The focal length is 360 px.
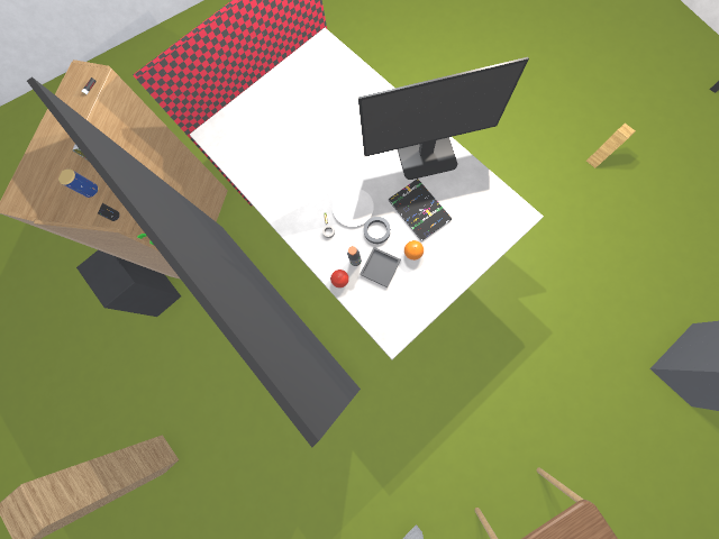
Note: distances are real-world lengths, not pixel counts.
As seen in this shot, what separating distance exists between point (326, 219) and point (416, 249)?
382 millimetres

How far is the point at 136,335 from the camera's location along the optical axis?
7.157ft

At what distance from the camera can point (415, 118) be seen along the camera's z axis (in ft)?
3.952

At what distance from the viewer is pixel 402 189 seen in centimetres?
143.1

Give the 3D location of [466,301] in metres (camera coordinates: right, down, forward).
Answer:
(0.624, 0.186, 2.084)

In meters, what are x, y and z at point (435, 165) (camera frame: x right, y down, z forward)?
(0.307, -0.421, 1.451)

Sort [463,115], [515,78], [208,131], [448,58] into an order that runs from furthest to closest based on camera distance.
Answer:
[448,58] > [208,131] > [463,115] > [515,78]

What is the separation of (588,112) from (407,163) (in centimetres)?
164.1

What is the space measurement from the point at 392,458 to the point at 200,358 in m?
1.235

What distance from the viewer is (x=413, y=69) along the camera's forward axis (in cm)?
248.7

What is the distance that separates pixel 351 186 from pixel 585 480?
1.883m

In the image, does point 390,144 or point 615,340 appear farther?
point 615,340

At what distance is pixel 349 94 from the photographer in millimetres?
1572

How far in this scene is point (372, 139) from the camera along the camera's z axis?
4.166 feet

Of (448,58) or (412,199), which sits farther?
(448,58)

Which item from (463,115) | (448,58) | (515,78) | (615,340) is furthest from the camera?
(448,58)

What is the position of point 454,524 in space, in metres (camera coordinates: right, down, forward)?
(0.483, 1.301, 1.823)

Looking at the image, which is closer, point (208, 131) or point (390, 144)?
point (390, 144)

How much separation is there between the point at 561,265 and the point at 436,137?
1256mm

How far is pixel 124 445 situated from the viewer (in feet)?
6.674

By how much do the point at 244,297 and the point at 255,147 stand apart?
0.690m

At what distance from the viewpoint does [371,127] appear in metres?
1.201

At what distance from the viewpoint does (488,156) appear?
2.290m
